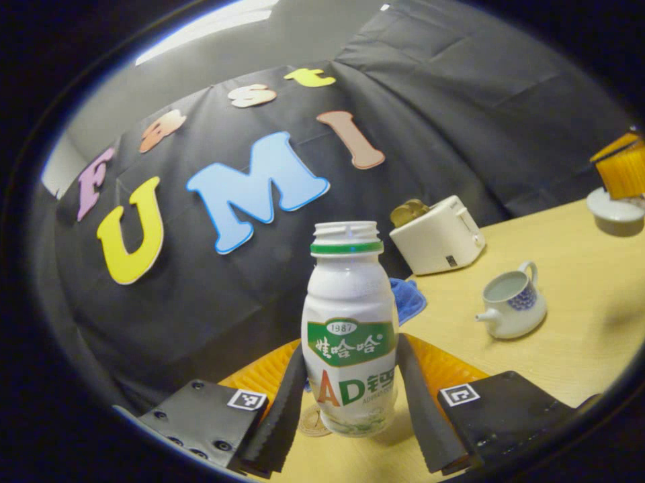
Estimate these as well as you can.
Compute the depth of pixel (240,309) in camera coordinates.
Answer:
52.4 centimetres
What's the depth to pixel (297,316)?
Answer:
53.9 centimetres
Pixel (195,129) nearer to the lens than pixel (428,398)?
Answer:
no
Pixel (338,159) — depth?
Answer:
66.0 centimetres
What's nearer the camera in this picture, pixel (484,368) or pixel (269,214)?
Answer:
pixel (484,368)
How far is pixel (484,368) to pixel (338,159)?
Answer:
70.9 centimetres
